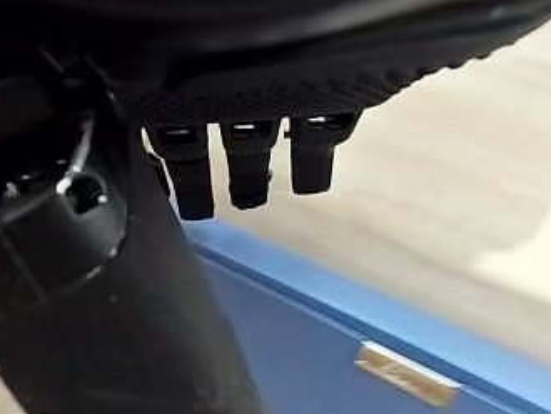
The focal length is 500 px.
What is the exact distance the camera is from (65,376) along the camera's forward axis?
0.06 metres

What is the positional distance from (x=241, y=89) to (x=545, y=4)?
35 millimetres

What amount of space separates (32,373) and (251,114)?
0.05 meters

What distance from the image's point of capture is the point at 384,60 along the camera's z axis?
6.6 centimetres

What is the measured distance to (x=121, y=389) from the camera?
0.06m

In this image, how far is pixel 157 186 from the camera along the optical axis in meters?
0.07

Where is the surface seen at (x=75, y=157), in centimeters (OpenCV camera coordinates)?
(-2.3, -0.6, 5.7)

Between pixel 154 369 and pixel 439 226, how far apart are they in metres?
0.20

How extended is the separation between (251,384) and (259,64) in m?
0.05

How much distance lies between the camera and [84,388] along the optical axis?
2.41 inches

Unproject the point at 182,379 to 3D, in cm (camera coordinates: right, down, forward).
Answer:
(-1.3, 2.4, 6.7)

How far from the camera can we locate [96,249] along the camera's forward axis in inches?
2.21

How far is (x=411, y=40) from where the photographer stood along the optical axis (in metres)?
0.06

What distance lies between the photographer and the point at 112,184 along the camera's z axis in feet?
0.19

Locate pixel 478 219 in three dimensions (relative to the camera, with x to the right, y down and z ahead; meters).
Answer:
(0.086, 0.007, 0.237)

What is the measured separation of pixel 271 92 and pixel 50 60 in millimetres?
29

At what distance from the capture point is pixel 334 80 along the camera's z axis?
0.07 meters
